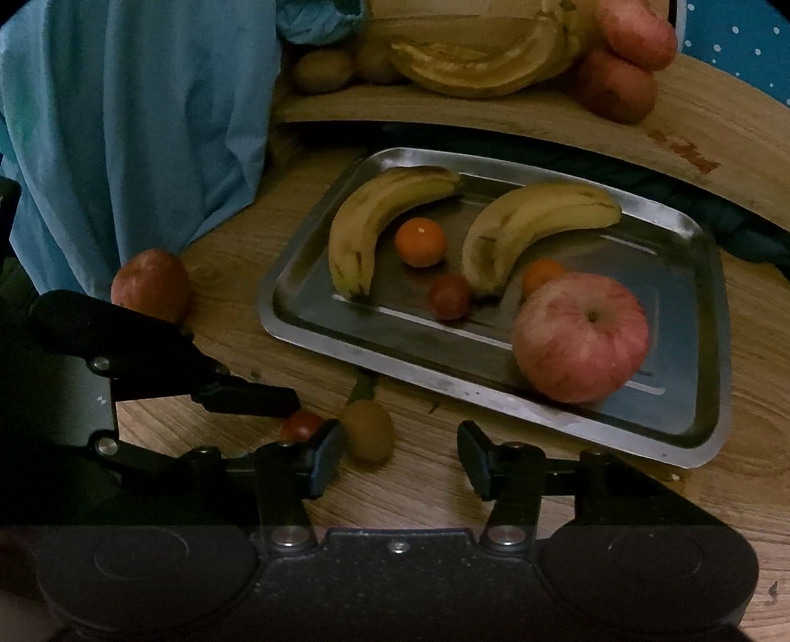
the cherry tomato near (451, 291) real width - 24 millimetres
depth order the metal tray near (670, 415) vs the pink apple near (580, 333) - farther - the metal tray
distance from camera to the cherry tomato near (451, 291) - 202 millimetres
